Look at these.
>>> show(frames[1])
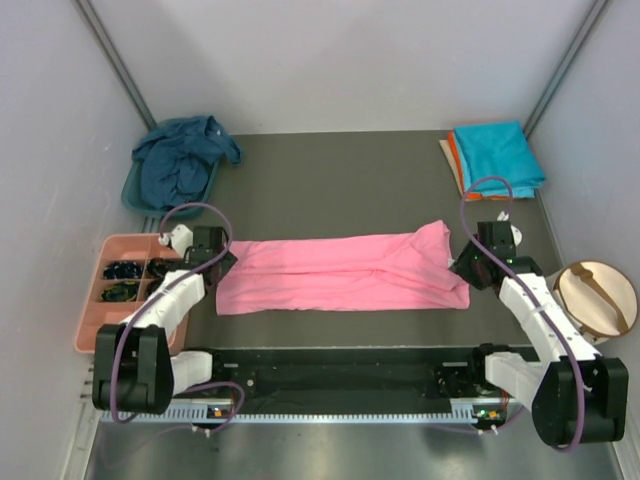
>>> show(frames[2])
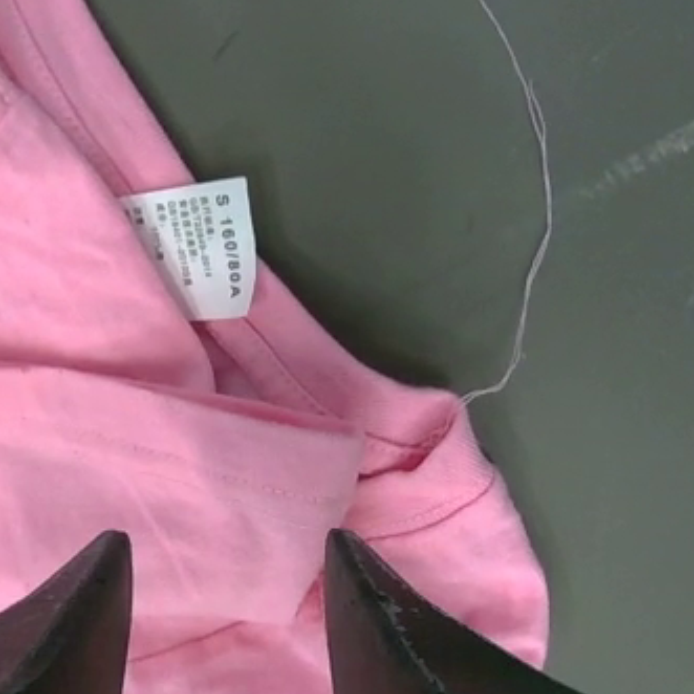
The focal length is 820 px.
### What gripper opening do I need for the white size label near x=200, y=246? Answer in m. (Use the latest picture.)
Width-wise, the white size label near x=200, y=246 comes in at 0.024 meters.

